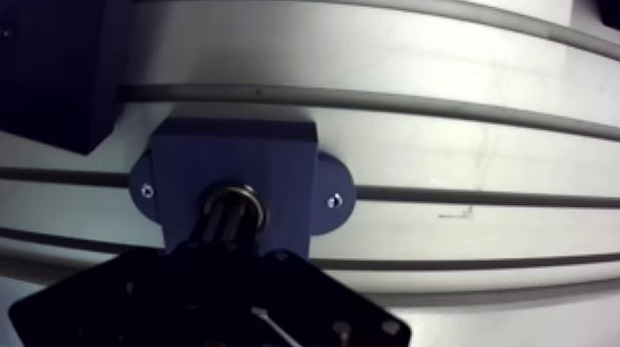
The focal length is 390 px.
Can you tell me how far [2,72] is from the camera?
159 millimetres

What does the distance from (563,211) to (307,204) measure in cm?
17.2

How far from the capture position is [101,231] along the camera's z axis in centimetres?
21.5

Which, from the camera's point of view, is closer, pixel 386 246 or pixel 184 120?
pixel 184 120

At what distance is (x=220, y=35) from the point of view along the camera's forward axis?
0.166m

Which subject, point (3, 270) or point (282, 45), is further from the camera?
point (3, 270)

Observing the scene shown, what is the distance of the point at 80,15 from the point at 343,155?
0.149 meters

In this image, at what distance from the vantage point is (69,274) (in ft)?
0.753

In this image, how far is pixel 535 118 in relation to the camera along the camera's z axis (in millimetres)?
191

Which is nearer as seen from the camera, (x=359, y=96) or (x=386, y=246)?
(x=359, y=96)

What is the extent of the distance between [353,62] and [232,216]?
3.45 inches

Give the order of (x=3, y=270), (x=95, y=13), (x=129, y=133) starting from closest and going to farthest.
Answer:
(x=95, y=13) < (x=129, y=133) < (x=3, y=270)

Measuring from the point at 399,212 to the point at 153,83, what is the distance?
0.480 feet

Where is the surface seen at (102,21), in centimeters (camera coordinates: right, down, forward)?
(-8.2, -6.1, 13.0)

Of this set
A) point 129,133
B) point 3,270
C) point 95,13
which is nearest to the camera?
point 95,13

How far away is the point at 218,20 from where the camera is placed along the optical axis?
0.536 ft

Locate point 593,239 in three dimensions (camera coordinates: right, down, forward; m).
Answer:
(0.209, 0.048, 0.228)

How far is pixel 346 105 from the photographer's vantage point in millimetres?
187

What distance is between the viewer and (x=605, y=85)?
0.579 ft

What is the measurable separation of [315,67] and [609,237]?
251 millimetres

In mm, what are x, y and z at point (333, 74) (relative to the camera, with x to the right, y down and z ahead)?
(11, -46, 176)

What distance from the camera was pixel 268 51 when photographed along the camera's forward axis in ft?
0.559

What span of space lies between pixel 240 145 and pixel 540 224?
192 mm
